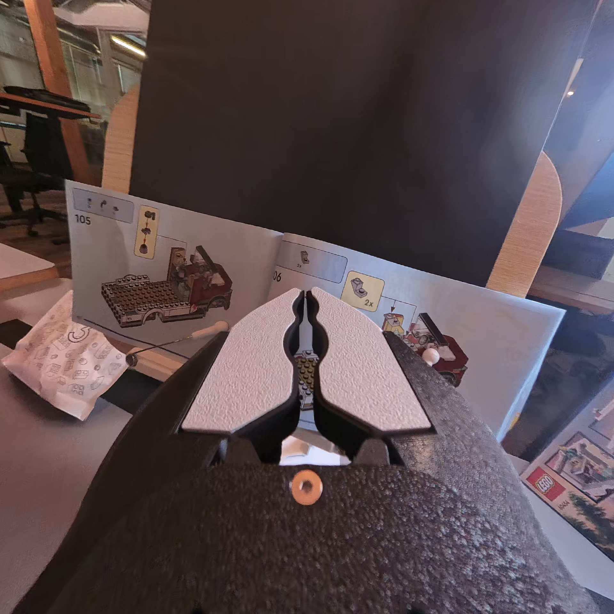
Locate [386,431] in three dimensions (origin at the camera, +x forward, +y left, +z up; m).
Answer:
(0.064, -0.020, -0.031)

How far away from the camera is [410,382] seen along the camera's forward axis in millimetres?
76

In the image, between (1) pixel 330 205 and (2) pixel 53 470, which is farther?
(2) pixel 53 470

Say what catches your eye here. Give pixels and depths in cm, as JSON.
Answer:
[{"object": "booklet", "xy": [199, 265], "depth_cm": 20.6}]

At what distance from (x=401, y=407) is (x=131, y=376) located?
45.4cm

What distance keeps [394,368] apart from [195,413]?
59 millimetres

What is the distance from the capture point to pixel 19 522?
23.7 cm

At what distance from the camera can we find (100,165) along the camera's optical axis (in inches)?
173.59

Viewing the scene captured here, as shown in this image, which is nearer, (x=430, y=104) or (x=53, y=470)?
(x=430, y=104)

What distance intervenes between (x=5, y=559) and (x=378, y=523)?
1.184 feet

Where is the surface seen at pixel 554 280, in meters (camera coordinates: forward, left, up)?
(1.429, -1.372, 0.148)

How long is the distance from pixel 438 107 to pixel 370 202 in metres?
0.064

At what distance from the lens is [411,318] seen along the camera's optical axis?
6.75 inches

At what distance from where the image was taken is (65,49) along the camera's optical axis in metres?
3.974

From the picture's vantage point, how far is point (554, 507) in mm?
327

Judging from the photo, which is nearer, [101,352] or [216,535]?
[216,535]

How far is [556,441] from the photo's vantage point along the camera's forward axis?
0.320 meters

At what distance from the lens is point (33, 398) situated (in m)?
0.344
